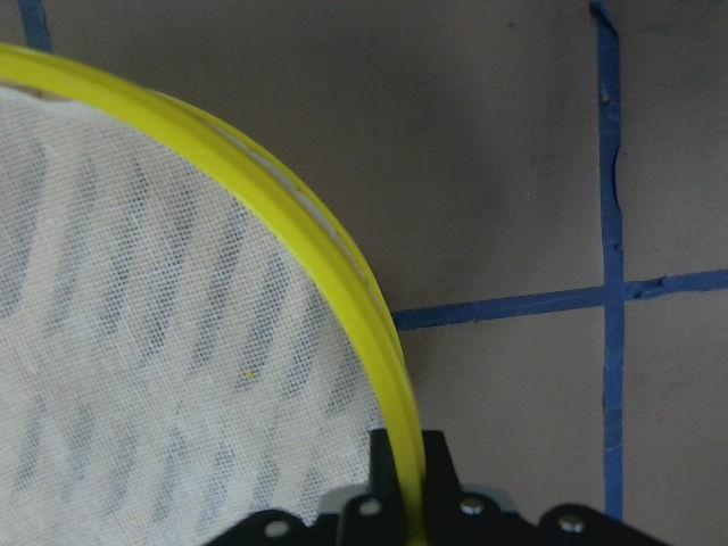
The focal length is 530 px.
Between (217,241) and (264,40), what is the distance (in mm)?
122

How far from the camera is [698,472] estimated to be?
278 mm

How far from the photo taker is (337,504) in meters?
0.12

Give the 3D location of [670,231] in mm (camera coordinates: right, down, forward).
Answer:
(143, -20, 248)

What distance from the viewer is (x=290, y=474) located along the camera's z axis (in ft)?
0.49

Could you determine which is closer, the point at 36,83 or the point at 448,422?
the point at 36,83

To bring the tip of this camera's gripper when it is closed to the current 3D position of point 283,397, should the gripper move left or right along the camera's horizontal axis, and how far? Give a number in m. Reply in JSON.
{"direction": "left", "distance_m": 0.035}

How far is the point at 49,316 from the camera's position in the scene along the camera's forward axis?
14.4cm

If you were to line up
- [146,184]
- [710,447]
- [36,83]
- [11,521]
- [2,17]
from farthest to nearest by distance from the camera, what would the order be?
[710,447] → [2,17] → [11,521] → [146,184] → [36,83]

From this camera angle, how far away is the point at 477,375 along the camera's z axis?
25.9cm

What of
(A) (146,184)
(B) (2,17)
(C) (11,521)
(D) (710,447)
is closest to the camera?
(A) (146,184)

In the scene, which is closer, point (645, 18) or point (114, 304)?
point (114, 304)

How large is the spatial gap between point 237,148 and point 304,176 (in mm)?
132

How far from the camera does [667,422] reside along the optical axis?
270mm

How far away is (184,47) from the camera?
220 mm

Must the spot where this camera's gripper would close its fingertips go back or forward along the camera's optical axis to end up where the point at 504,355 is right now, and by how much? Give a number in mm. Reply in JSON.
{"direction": "forward", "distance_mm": 97}

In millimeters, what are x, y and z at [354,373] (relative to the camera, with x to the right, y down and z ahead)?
(-3, 27, 143)

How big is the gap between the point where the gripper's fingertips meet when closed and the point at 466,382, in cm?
10.6

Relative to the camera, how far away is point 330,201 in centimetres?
23.7

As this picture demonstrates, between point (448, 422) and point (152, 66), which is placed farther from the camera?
point (448, 422)

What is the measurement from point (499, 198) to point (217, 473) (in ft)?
0.54

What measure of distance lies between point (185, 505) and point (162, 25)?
184 millimetres

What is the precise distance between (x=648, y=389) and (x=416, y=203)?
0.498 ft

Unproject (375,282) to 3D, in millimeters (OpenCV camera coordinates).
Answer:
(4, 4, 240)

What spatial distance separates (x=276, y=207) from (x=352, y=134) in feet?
0.45

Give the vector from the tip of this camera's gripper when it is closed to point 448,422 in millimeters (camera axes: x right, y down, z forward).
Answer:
(29, 17, 103)

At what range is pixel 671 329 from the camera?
259 mm
